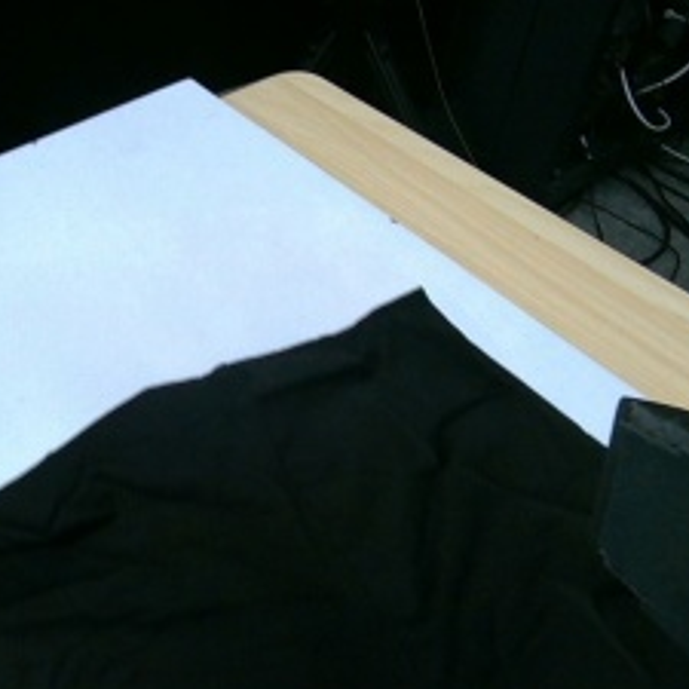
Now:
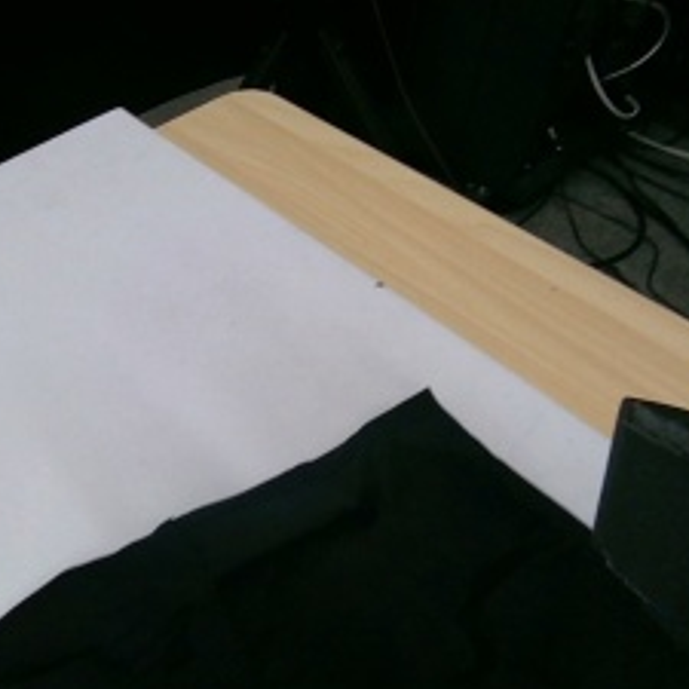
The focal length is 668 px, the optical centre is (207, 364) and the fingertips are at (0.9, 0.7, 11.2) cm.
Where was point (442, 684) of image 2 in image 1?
[410, 475]
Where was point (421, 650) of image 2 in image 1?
[397, 455]
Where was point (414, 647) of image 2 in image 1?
[393, 453]
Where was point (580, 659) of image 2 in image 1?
[512, 466]
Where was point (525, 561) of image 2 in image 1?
[480, 405]
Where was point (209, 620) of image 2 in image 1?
[250, 422]
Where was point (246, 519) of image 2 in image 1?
[280, 362]
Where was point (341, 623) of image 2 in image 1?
[342, 435]
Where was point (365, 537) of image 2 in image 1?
[365, 384]
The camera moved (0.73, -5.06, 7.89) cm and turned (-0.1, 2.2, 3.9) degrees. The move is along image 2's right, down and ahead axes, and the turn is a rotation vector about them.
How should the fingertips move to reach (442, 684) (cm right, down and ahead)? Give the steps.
Same point in image 1: (410, 475)
Lens distortion: small
Corrected for the turn = (410, 475) rotated by (0.1, -2.2, -3.9) degrees = (389, 460)
Parallax in y = 460 − 684 = -224 px
Pixels from centre = 460 − 364 = 96 px
Depth = (focal length × move down − pixels from centre × move ahead) / parallax = (668 × (-5.06) − 96 × 7.89) / (-224) = (-3380.08 − 757.44) / (-224) = -4137.52 / (-224) = 18.5 cm
Right of the camera ≈ 6.6 cm
Down from the camera ≈ 9.0 cm
Offset = (right, down, depth) − fingertips = (6.6, 9.0, 18.5) − (0.9, 0.7, 11.2) = (5.7, 8.3, 7.3) cm
Between the fingers? no
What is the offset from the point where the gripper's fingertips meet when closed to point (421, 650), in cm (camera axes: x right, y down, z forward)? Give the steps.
Same point in image 1: (397, 455)
Lens distortion: small
Corrected for the turn = (397, 455) rotated by (0.1, -2.2, -3.9) degrees = (375, 441)
Parallax in y = 441 − 650 = -209 px
Pixels from centre = 441 − 364 = 77 px
Depth = (focal length × move down − pixels from centre × move ahead) / parallax = (668 × (-5.06) − 77 × 7.89) / (-209) = (-3380.08 − 607.53) / (-209) = -3987.61 / (-209) = 19.1 cm
Right of the camera = (x − centre x) × depth / focal length = (421 − 207) × 19.1 / 668 = 6.1 cm
Down from the camera = (y − centre y) × depth / focal length = (650 − 364) × 19.1 / 668 = 8.2 cm
Offset = (right, down, depth) − fingertips = (6.1, 8.2, 19.1) − (0.9, 0.7, 11.2) = (5.2, 7.5, 7.9) cm
Between the fingers? no
